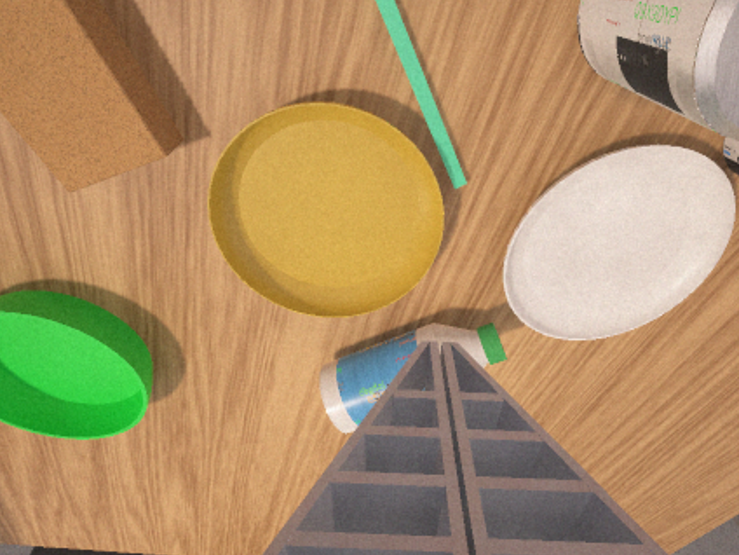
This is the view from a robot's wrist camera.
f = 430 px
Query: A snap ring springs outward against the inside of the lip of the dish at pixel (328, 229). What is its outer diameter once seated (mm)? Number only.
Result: 141
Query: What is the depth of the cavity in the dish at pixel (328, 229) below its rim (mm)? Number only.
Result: 20
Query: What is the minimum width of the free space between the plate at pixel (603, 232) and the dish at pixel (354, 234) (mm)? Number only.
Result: 47
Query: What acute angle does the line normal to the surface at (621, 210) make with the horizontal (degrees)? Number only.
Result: 90
